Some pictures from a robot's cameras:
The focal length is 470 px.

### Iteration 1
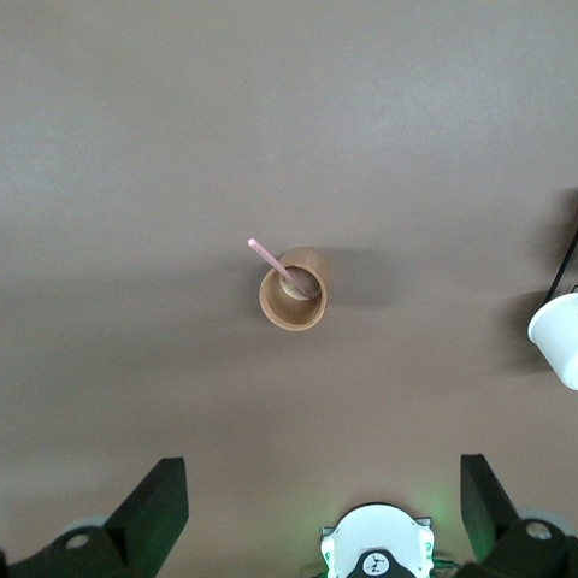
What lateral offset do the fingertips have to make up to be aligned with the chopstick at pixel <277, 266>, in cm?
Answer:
7.4 cm to the left

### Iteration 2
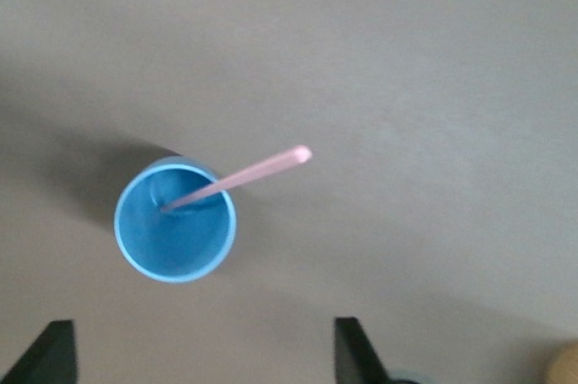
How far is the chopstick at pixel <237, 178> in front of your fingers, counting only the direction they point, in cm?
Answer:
Approx. 15.0 cm
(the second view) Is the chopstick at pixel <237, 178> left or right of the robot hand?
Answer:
Right
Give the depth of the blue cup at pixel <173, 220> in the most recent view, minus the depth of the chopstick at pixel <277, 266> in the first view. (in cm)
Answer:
-12.4 cm
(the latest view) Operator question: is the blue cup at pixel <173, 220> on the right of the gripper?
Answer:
No
